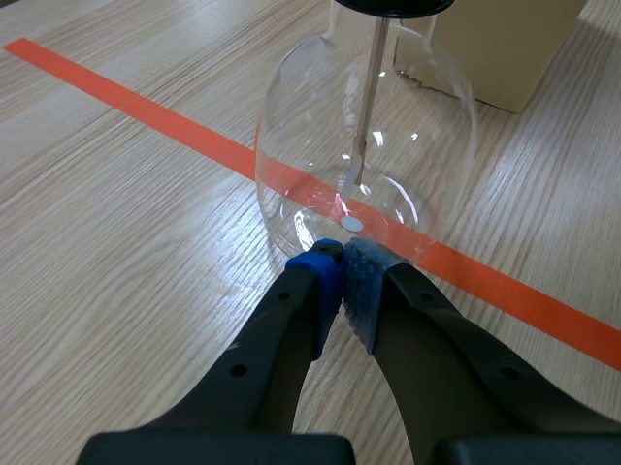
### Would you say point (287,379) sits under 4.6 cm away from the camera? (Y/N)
N

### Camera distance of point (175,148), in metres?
0.235

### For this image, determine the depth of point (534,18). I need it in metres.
0.219

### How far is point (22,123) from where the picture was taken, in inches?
9.7

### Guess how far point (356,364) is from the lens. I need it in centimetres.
16.3

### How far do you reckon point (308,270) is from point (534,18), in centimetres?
21.3

